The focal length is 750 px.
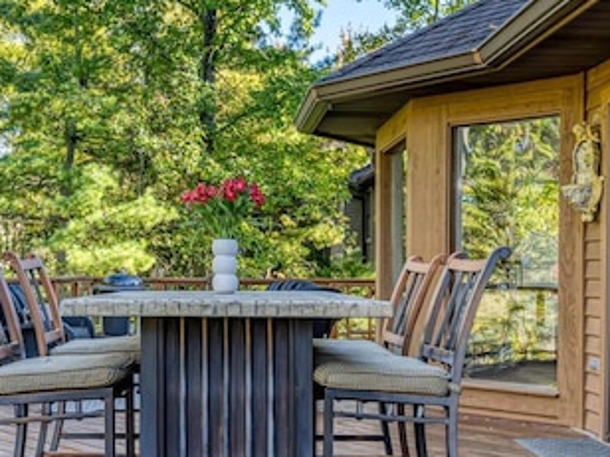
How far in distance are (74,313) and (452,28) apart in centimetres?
413

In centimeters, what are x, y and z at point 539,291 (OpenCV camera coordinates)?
(152, 42, 506)

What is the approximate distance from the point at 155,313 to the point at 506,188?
350 cm

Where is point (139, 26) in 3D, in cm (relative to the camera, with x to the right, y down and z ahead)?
(-227, -276, 1019)

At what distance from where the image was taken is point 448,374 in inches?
98.1

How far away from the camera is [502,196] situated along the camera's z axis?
16.9ft

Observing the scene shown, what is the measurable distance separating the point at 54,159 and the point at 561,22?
771cm

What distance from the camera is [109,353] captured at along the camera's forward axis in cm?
270

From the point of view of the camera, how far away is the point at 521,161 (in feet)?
16.8

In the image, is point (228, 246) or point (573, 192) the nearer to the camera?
point (228, 246)

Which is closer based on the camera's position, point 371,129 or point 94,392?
point 94,392

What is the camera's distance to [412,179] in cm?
542

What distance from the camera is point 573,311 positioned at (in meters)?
4.82

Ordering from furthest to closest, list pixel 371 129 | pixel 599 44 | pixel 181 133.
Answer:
pixel 181 133
pixel 371 129
pixel 599 44

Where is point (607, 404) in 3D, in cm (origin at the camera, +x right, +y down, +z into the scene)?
(172, 102, 444)

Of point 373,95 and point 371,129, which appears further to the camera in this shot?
point 371,129

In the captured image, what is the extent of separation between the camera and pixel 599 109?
4.67 metres

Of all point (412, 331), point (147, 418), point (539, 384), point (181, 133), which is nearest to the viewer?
point (147, 418)

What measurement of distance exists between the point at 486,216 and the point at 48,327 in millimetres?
3109

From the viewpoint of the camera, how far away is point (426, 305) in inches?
123

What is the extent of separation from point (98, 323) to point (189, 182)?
4019mm

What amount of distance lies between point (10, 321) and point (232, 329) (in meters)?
0.85

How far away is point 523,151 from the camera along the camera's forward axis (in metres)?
5.10
